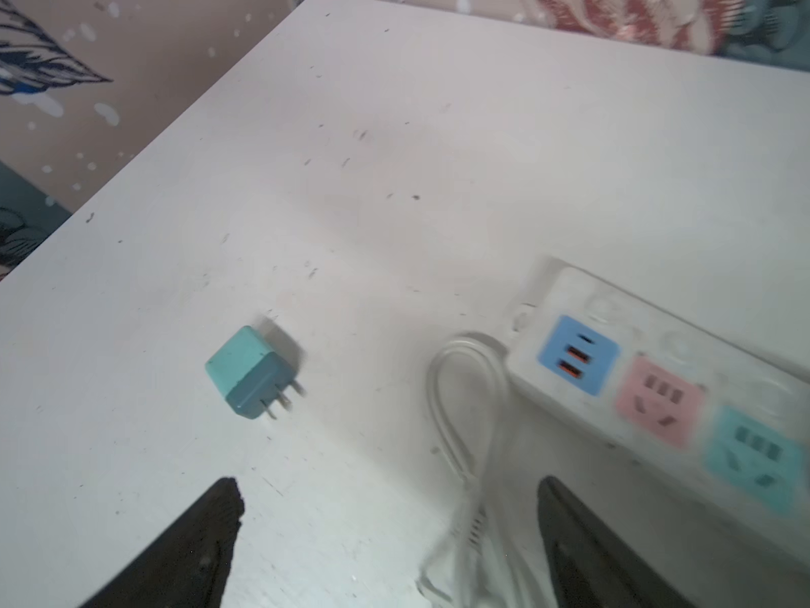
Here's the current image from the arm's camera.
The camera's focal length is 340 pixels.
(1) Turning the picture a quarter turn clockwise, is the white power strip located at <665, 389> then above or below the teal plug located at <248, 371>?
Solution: Below
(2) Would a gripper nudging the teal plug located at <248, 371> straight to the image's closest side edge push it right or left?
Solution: Left
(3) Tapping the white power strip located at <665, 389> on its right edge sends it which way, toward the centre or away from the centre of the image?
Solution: Toward the centre
